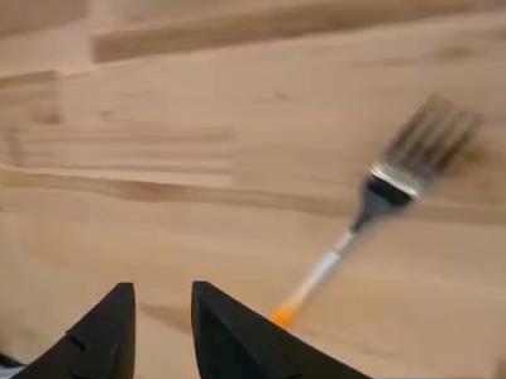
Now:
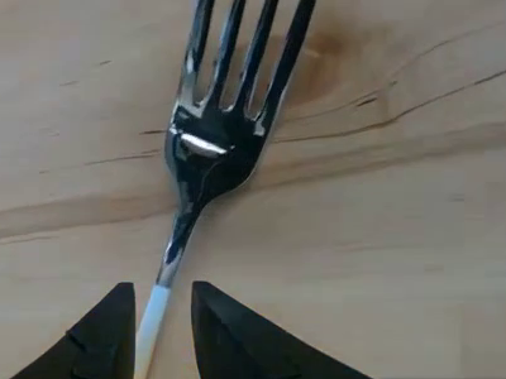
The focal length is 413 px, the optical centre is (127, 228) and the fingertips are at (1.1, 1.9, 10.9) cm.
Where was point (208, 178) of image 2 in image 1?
[378, 204]
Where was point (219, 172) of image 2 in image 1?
[387, 203]
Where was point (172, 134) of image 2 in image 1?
[366, 177]
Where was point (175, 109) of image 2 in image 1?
[373, 165]
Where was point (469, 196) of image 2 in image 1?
out of view
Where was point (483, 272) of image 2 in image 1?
out of view
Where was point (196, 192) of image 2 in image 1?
[368, 210]
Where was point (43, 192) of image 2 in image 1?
[279, 187]
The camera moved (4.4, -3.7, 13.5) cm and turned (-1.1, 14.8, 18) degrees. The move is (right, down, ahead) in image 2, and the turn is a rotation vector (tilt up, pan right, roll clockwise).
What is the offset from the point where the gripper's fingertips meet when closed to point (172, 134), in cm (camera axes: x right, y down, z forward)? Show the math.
Same point in image 1: (366, 177)
Lens distortion: too large to triangulate
Depth ≈ 11.2 cm
Right of the camera = (x − centre x) × depth ÷ focal length = (172 − 127) × 11.2 ÷ 413 = 1.2 cm
Down from the camera = (y − centre y) × depth ÷ focal length = (134 − 228) × 11.2 ÷ 413 = -2.5 cm
Offset = (right, down, depth) − fingertips = (1.2, -2.5, 11.2) − (1.1, 1.9, 10.9) = (0.1, -4.4, 0.3) cm
Is that point where the fingertips would close? no
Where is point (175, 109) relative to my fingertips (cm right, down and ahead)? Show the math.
Same point in image 1: (373, 165)
Lens distortion: too large to triangulate
Depth ≈ 11.1 cm
Right of the camera = (x − centre x) × depth ÷ focal length = (175 − 127) × 11.1 ÷ 413 = 1.3 cm
Down from the camera = (y − centre y) × depth ÷ focal length = (109 − 228) × 11.1 ÷ 413 = -3.2 cm
Offset = (right, down, depth) − fingertips = (1.3, -3.2, 11.1) − (1.1, 1.9, 10.9) = (0.2, -5.1, 0.2) cm
Is that point where the fingertips would close? no
